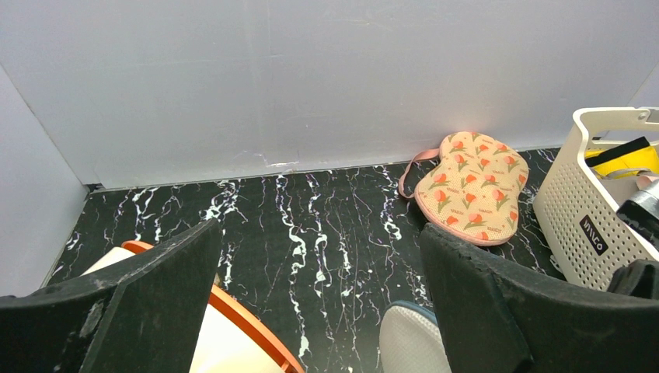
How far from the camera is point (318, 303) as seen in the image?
19.54 inches

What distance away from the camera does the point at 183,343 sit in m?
0.11

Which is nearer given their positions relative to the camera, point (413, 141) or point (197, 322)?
point (197, 322)

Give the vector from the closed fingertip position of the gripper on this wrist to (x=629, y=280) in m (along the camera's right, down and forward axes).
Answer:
(0.175, 0.033, 0.038)

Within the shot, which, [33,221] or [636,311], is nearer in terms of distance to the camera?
[636,311]

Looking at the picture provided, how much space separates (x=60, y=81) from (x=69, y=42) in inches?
2.86

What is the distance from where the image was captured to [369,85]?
63.7cm

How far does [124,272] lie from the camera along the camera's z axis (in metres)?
0.09

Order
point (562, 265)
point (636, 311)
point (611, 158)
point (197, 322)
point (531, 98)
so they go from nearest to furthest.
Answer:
1. point (636, 311)
2. point (197, 322)
3. point (562, 265)
4. point (611, 158)
5. point (531, 98)

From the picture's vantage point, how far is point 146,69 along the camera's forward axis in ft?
1.82

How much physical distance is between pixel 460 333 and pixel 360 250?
0.46 metres

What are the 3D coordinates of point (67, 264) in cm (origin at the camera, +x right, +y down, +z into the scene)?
(-41.7, 12.2, 54.0)

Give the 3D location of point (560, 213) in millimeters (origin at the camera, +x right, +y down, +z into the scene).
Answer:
(383, 38, 537)

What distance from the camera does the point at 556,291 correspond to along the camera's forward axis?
0.07 m

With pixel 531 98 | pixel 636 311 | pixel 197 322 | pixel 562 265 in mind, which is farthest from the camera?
pixel 531 98

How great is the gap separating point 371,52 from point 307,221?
0.32 meters

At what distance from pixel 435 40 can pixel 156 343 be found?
0.65 m

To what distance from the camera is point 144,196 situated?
0.65m

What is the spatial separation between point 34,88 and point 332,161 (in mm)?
537

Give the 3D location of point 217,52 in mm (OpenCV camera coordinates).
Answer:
(-177, -229, 557)

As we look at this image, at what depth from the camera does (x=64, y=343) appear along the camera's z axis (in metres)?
0.06

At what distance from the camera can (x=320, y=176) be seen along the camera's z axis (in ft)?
2.31

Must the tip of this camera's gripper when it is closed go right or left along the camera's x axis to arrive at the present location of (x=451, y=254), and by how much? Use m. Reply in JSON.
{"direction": "right", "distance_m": 0.045}

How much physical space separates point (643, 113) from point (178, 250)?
2.342 feet

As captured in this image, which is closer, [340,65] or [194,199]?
[340,65]

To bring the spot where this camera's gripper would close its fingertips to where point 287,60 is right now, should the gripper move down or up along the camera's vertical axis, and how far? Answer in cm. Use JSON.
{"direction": "up", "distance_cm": 24.4}

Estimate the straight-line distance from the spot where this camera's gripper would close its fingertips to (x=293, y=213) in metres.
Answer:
0.48
